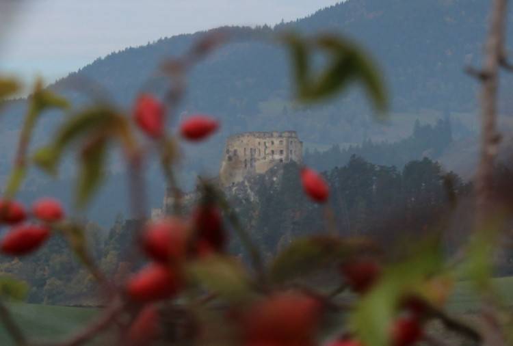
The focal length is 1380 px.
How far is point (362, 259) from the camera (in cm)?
47.2
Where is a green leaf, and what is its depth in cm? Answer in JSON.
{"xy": [312, 256], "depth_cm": 46.8}
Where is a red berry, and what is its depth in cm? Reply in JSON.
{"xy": [154, 284], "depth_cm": 45.9}
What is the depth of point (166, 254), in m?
0.454
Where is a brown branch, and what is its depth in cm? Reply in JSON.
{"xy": [454, 324], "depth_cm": 48.1}
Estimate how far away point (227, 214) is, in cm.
47.0
